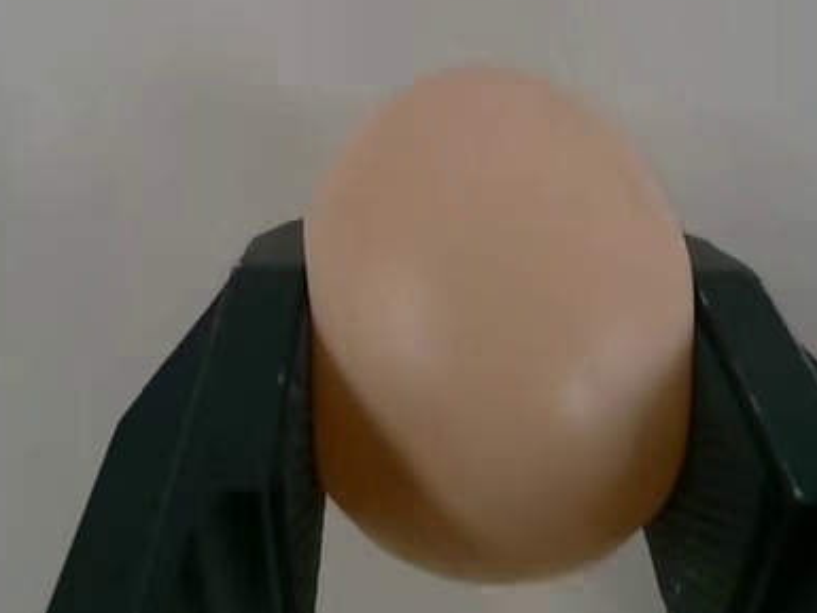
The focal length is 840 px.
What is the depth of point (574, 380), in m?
0.065
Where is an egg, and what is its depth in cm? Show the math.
Position in the image: (501, 272)
Edge pixels: (314, 335), (693, 314)
Size in the image = √((693 - 314)² + (335 - 314)²) = 380 px
Physical size ≈ 3.2 cm
Depth = focal length × physical size / size in the image = 840 × 3.2 / 380 = 7.1 cm
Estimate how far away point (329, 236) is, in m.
0.075
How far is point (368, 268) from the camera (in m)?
0.070
